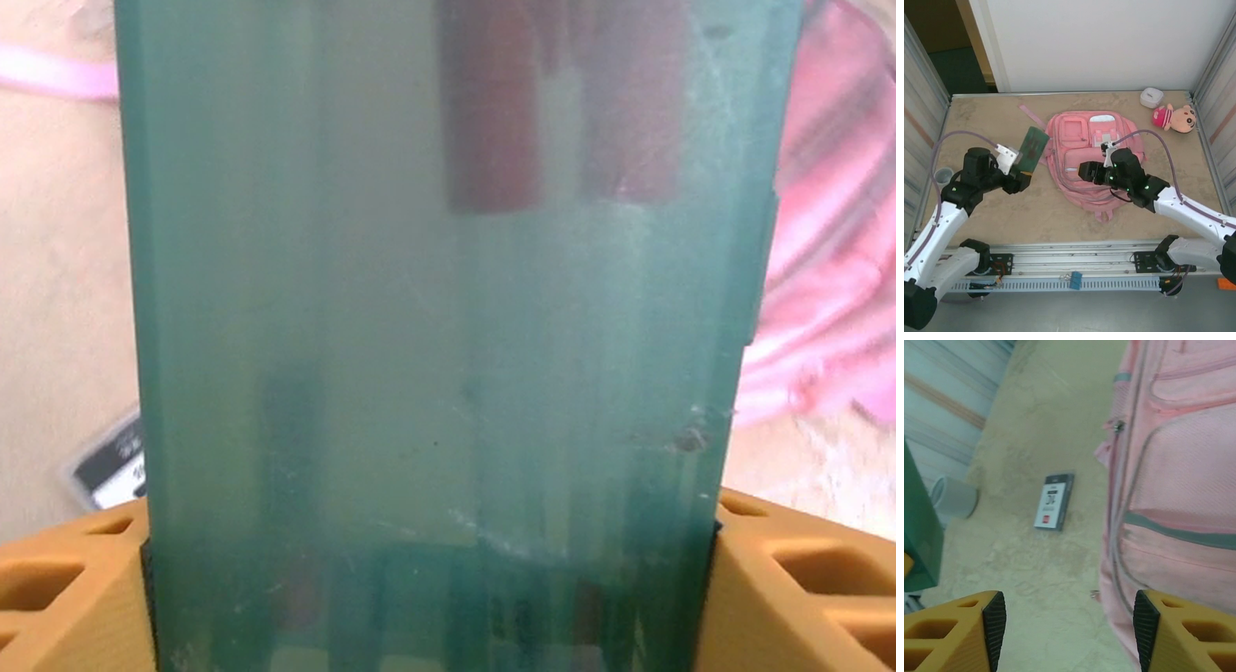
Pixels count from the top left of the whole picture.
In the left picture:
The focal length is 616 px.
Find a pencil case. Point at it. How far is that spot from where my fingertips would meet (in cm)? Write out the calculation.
Where the fingertips would meet: pixel (422, 523), depth: about 9.3 cm
Pencil case: pixel (433, 312), depth: about 6.1 cm
Ahead = object depth - fingertip depth = 6.1 - 9.3 = -3.2 cm
Right of the fingertips: about 0.0 cm
Down from the fingertips: about -3.3 cm
Distance = sqrt(ahead^2 + right^2 + down^2) = sqrt((-3.2)^2 + 0.0^2 + (-3.3)^2) = 4.6 cm
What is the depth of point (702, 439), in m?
0.063
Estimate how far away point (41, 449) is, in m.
0.263
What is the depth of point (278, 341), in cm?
6.2
